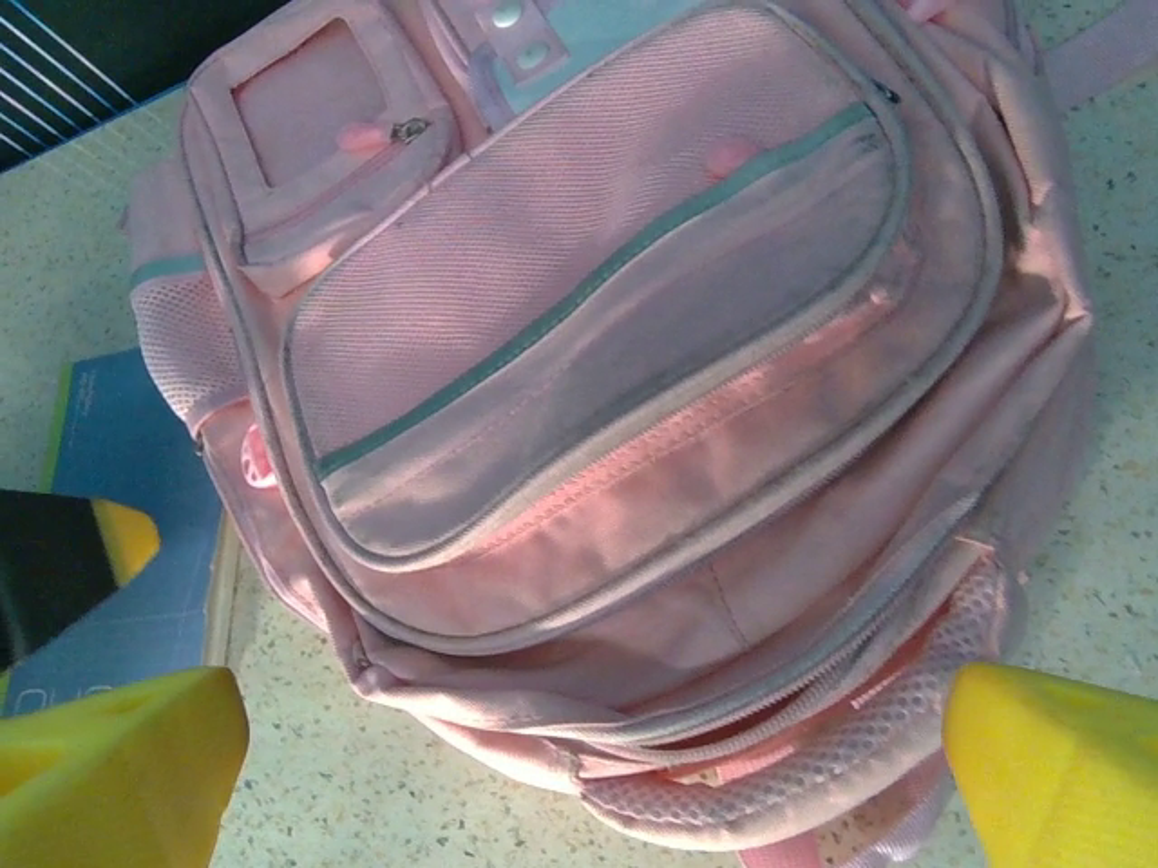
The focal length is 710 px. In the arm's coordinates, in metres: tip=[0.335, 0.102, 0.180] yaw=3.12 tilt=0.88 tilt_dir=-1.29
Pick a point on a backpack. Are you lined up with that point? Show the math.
Backpack: at (621, 357)
Where the gripper would land, going straight down: (723, 708)
Error right in the image: about -0.019 m
Error up in the image: about 0.096 m
Image right, in the arm's axes = (cos(yaw), sin(yaw)) = (cos(3.12), sin(3.12)) = (-1.000, 0.022)
Image up, in the arm's axes = (-sin(yaw), cos(yaw)) = (-0.022, -1.000)
Move = error right * image right + error up * image up = -0.019 * (-1.000, 0.022) + 0.096 * (-0.022, -1.000) = (0.017, -0.096) m
Goal = tip + move = (0.335, 0.102) + (0.017, -0.096) = (0.352, 0.006) m
Length of the move = sqrt(0.017^2 + (-0.096)^2) = 0.097 m
Lined up (within 0.02 m)? 0.097 >= 0.02, so no
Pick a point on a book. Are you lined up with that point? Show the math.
Book: at (122, 451)
Where the gripper would land, going straight down: (723, 708)
Error right in the image: about -0.332 m
Error up in the image: about 0.137 m
Image right, in the arm's axes = (cos(yaw), sin(yaw)) = (cos(3.12), sin(3.12)) = (-1.000, 0.022)
Image up, in the arm's axes = (-sin(yaw), cos(yaw)) = (-0.022, -1.000)
Move = error right * image right + error up * image up = -0.332 * (-1.000, 0.022) + 0.137 * (-0.022, -1.000) = (0.329, -0.144) m
Goal = tip + move = (0.335, 0.102) + (0.329, -0.144) = (0.664, -0.042) m
Length of the move = sqrt(0.329^2 + (-0.144)^2) = 0.359 m
Lined up (within 0.02 m)? 0.359 >= 0.02, so no
